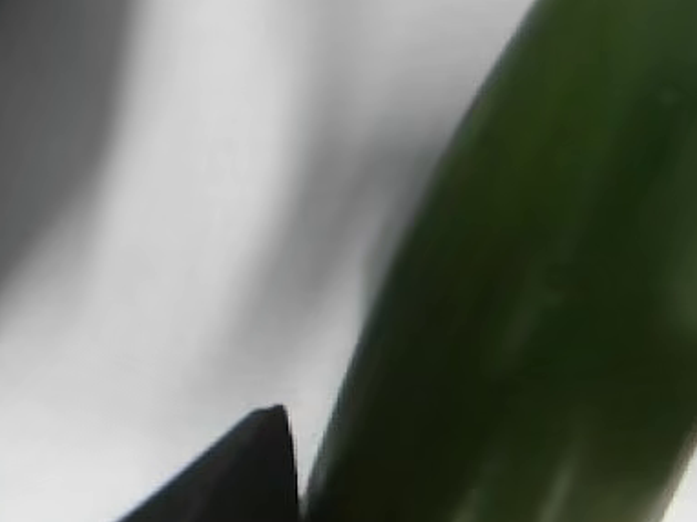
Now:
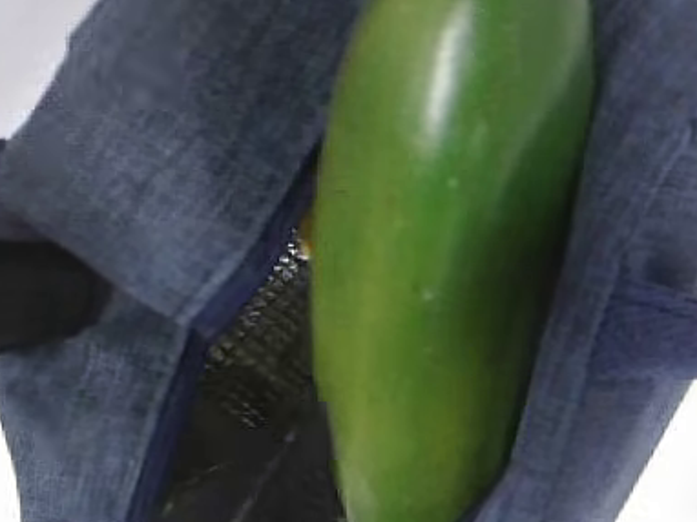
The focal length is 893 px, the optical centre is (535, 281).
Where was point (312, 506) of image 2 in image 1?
on the gripper
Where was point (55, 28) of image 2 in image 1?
out of view
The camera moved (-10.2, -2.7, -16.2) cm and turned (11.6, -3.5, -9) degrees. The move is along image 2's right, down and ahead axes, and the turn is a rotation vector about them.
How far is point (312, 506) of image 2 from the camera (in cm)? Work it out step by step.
In image 1: it moves with the camera, so can't triangulate
Depth by eye ≈ 10.7 cm
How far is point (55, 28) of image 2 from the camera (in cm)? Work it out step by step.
In image 1: out of view, so can't triangulate
Depth by eye ≈ 38.8 cm
